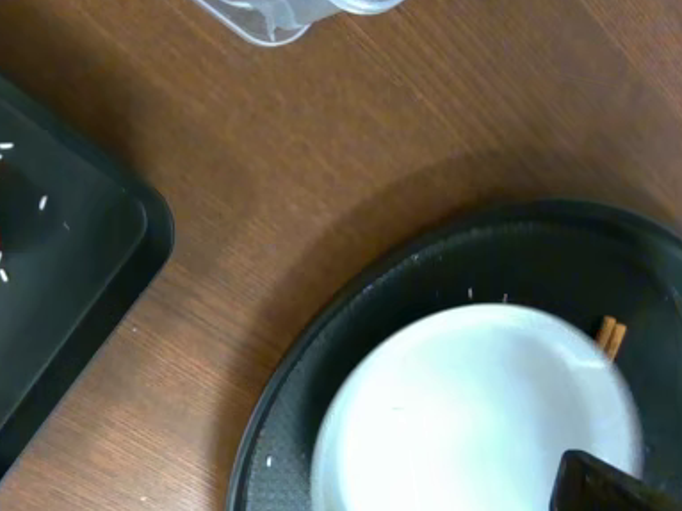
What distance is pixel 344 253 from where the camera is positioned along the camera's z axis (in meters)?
0.314

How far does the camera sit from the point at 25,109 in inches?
9.59

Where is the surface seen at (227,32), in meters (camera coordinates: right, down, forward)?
(-0.055, -0.105, 0.273)

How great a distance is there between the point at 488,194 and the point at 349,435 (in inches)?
6.21

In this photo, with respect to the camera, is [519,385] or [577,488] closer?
[577,488]

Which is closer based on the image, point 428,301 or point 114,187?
point 114,187

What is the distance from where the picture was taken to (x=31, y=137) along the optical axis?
248 mm

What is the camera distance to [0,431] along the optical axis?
0.263 m

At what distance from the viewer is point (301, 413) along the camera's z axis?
0.319 m

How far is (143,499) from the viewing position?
29.7 cm

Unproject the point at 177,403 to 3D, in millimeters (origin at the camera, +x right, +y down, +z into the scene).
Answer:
(-87, 78, 295)

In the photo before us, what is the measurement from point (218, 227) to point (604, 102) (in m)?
0.236

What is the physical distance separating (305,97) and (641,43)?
0.675ft

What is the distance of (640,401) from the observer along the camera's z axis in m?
0.403

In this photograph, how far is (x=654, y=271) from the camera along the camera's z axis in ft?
1.252

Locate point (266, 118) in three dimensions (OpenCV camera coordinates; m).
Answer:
(-0.038, -0.068, 0.287)

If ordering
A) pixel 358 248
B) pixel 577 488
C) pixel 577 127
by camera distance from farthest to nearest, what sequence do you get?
pixel 577 127
pixel 358 248
pixel 577 488

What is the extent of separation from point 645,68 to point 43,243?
1.140 ft

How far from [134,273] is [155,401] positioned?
0.234ft

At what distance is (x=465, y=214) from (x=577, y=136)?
8.3cm

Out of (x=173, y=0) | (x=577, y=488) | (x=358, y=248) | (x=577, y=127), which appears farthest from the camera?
(x=577, y=127)

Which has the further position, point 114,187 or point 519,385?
point 519,385

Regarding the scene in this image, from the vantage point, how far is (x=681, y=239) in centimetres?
37.1
